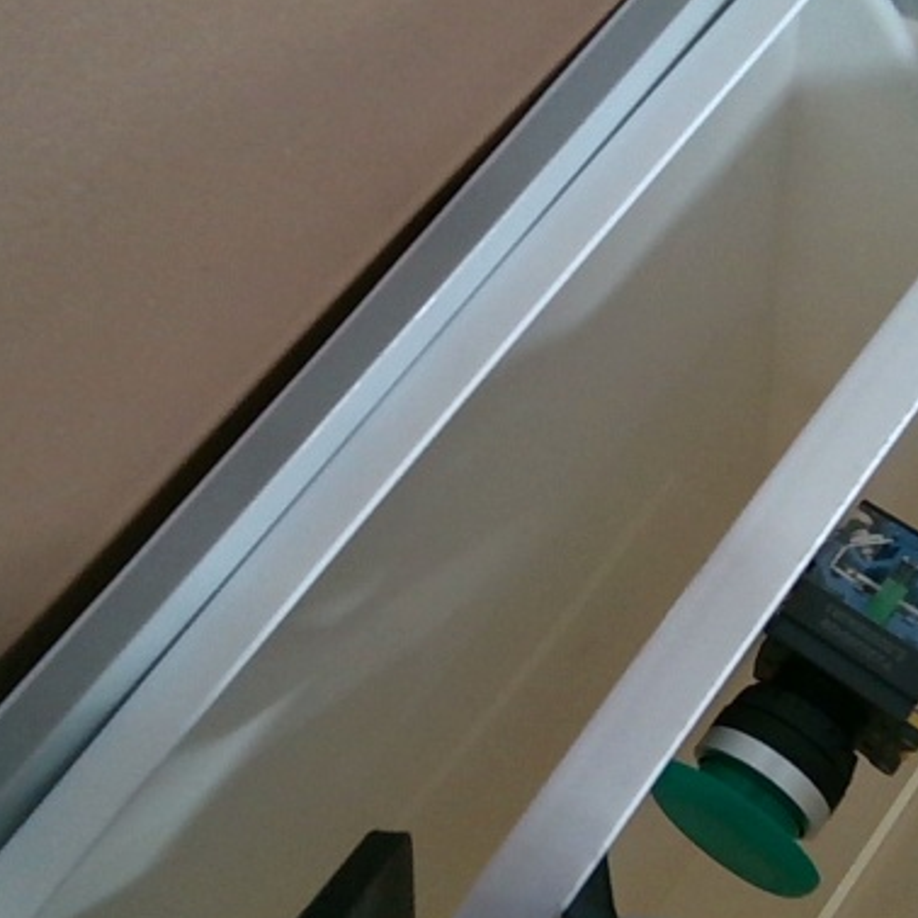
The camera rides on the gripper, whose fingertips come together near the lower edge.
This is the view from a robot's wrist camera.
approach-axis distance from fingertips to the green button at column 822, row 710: 6 centimetres
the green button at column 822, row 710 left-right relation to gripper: right
